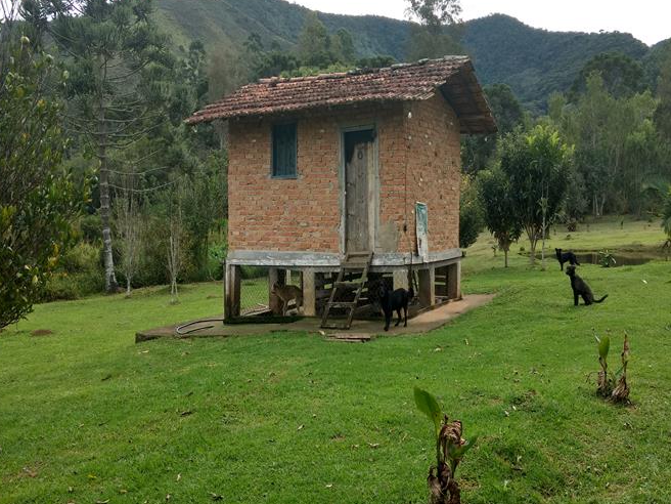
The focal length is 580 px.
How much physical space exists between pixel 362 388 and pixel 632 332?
210 inches

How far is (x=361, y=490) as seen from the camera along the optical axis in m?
5.31

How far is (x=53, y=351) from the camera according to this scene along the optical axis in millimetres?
13778

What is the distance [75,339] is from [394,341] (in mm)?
9034

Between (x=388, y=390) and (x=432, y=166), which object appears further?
(x=432, y=166)

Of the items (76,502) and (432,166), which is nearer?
(76,502)

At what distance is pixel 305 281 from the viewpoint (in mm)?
14138

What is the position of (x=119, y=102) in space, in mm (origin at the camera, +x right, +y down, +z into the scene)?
(-11387, -7856, 31138)

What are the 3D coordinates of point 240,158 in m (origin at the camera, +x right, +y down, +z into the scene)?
(-2.30, -2.28, 14.25)

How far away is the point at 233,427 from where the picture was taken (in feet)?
23.1

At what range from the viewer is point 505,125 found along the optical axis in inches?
2546

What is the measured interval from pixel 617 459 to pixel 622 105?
52249 mm

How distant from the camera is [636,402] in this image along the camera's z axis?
700cm

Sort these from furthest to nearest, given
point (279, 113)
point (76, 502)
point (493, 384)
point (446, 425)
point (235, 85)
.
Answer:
1. point (235, 85)
2. point (279, 113)
3. point (493, 384)
4. point (76, 502)
5. point (446, 425)

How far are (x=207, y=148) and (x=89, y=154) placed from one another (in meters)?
46.7

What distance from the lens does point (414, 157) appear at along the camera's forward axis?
13113 millimetres

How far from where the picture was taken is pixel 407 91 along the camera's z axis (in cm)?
1209

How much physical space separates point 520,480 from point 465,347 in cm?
473

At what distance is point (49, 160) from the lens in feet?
18.4

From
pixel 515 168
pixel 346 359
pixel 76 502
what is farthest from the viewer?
pixel 515 168

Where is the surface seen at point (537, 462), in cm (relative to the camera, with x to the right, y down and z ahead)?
(199, 207, 566)

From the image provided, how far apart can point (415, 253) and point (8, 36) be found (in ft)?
30.5

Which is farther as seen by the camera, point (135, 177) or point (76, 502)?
point (135, 177)
